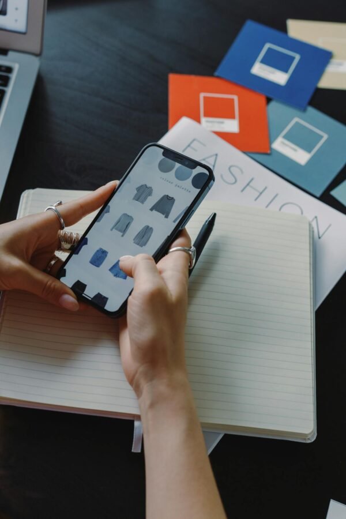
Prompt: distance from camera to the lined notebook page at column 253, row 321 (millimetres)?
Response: Approximately 573 mm.

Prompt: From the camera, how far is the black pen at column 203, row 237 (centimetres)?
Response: About 58.8 cm.

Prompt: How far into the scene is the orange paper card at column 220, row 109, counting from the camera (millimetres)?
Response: Estimated at 715 mm.

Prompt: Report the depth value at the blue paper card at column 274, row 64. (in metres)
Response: Estimated at 0.748 m.

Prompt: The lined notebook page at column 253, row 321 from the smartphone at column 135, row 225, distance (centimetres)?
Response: I get 12.0 cm.

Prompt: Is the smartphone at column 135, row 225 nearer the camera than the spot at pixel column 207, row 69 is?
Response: yes

